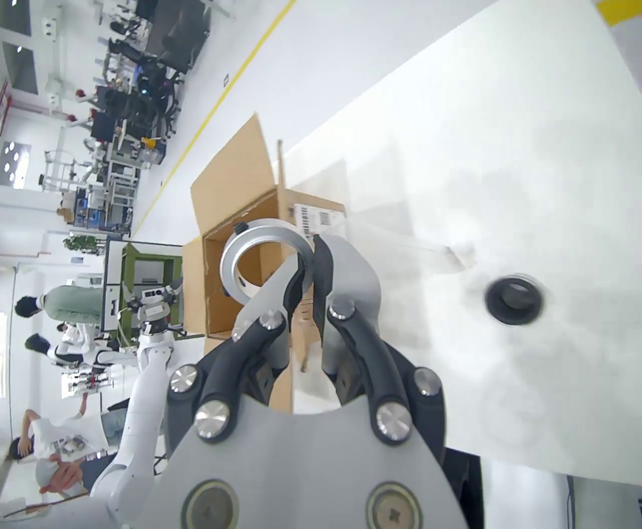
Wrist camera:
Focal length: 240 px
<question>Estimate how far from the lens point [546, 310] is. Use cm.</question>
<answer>24.8 centimetres</answer>
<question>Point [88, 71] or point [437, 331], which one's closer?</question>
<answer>point [437, 331]</answer>
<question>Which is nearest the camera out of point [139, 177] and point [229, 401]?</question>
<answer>point [229, 401]</answer>
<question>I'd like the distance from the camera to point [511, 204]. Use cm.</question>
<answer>27.5 centimetres</answer>
